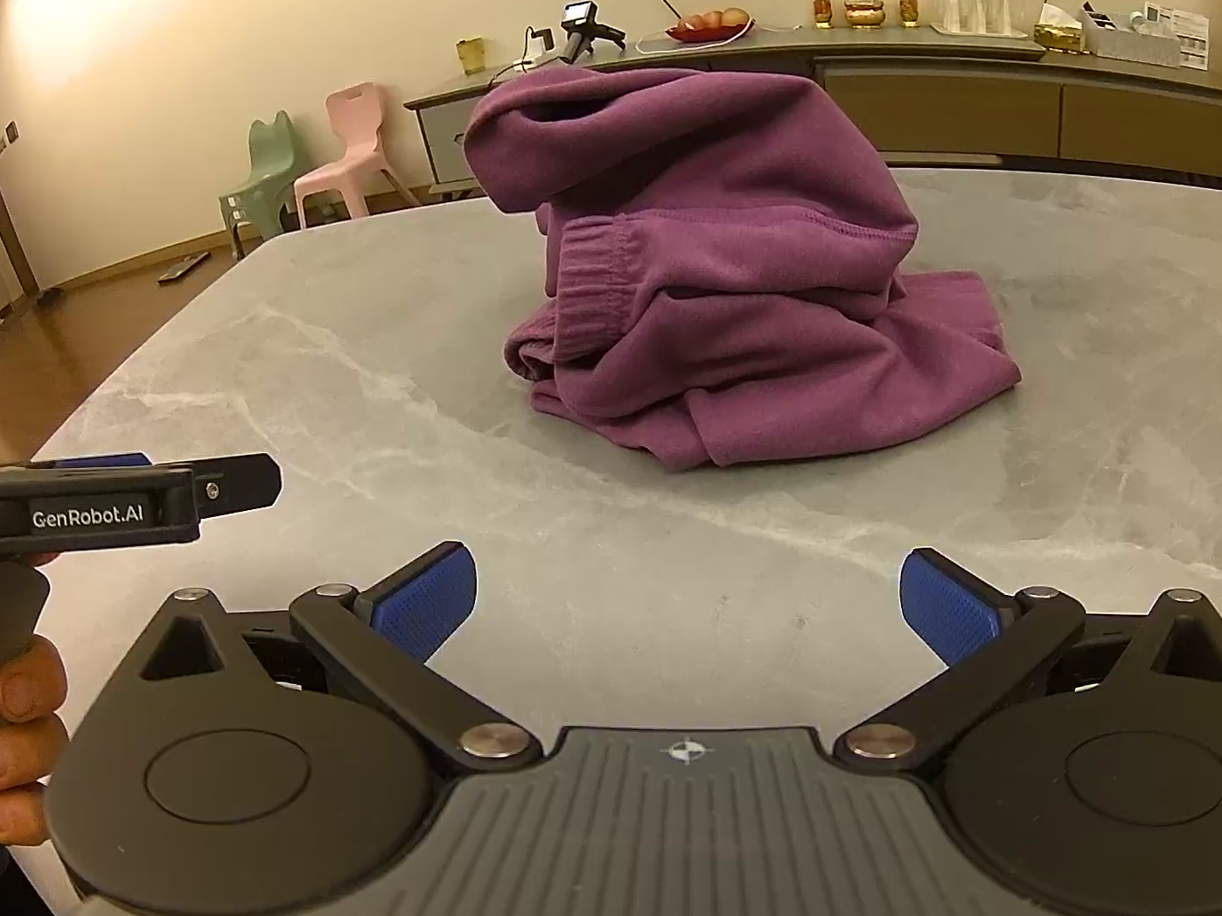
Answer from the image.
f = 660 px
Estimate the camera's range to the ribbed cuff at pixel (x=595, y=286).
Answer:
25.8 cm
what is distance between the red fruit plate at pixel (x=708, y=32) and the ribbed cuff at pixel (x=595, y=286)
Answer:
158.9 cm
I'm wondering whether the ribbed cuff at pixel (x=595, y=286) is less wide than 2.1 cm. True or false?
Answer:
false
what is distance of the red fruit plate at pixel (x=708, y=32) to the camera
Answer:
154.6 cm
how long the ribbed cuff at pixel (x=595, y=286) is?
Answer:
5.6 cm
